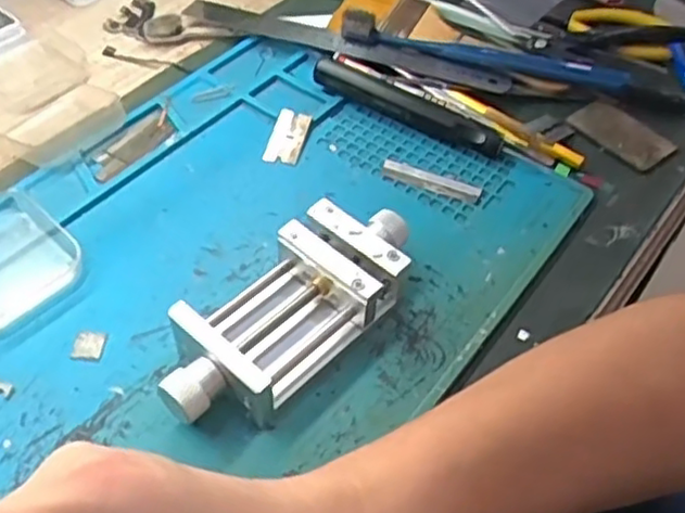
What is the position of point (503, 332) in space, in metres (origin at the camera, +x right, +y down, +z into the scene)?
(0.075, 0.036, 0.342)

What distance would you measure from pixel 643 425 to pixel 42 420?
239 millimetres

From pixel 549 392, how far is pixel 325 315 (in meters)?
0.11

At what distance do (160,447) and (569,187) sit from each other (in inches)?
9.98

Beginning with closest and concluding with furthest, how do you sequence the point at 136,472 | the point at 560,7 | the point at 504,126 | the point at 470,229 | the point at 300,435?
1. the point at 136,472
2. the point at 300,435
3. the point at 470,229
4. the point at 504,126
5. the point at 560,7

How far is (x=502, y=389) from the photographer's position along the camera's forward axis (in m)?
0.26

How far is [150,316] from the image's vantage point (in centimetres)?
34.1

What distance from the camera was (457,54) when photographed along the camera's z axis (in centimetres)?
45.3

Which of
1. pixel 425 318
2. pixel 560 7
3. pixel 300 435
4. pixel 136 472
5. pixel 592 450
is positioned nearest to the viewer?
pixel 136 472

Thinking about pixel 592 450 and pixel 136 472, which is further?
pixel 592 450

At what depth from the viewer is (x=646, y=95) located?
44.6 cm

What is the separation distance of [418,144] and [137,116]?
0.535 ft

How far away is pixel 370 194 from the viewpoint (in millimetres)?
395

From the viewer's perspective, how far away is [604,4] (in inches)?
19.87

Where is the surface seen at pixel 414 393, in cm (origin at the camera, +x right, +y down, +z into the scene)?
(3.1, 6.0, 32.0)

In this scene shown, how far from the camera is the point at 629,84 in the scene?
44.6 centimetres

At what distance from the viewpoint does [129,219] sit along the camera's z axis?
0.38 m

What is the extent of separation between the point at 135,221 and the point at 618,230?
25.3 cm

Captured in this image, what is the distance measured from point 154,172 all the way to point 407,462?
0.23m

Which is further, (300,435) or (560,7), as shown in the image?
(560,7)

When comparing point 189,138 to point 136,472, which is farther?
point 189,138

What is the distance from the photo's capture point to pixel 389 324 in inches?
13.55

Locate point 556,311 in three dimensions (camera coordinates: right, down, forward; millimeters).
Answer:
(104, 27, 355)
